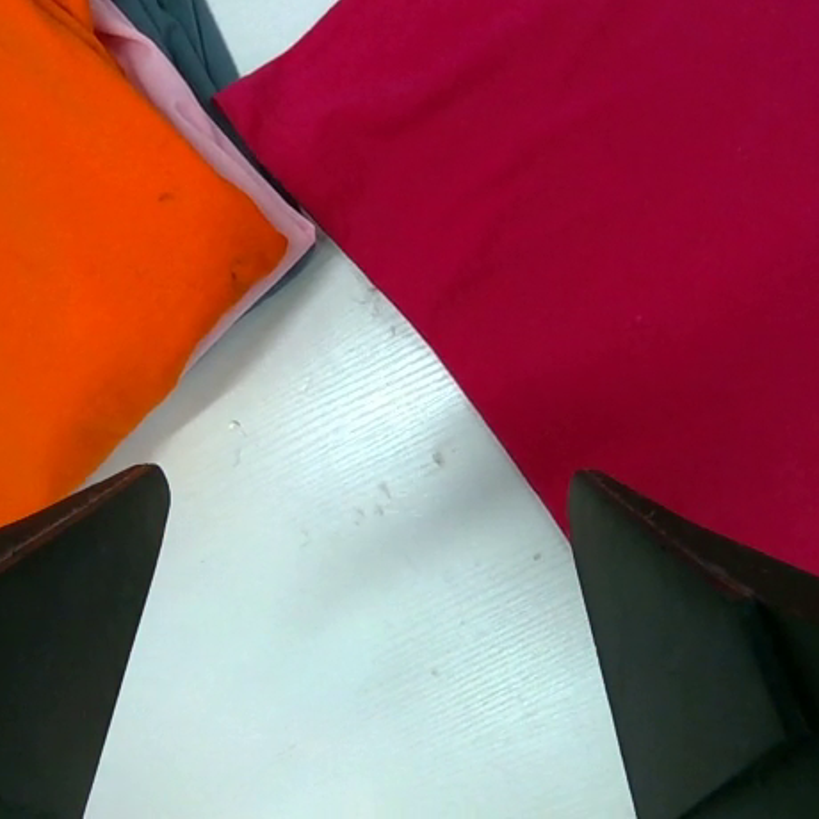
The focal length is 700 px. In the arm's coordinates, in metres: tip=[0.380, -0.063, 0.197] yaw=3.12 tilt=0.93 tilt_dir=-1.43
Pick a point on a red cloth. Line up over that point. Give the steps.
Red cloth: pixel (657, 196)
Where the gripper would land: (465, 450)
Offset right in the picture ~ 0.085 m
Offset up in the picture ~ 0.109 m
Picture right, in the arm's axes = (cos(yaw), sin(yaw)) = (cos(3.12), sin(3.12)) = (-1.000, 0.022)
Picture up, in the arm's axes = (-sin(yaw), cos(yaw)) = (-0.022, -1.000)
Move = offset right * picture right + offset up * picture up = 0.085 * (-1.000, 0.022) + 0.109 * (-0.022, -1.000) = (-0.087, -0.107) m
New position = tip + move = (0.380, -0.063) + (-0.087, -0.107) = (0.293, -0.170) m
Distance to move = sqrt((-0.087)**2 + (-0.107)**2) = 0.138 m
Lined up to begin with (within 0.02 m)? 0.138 >= 0.02, so no
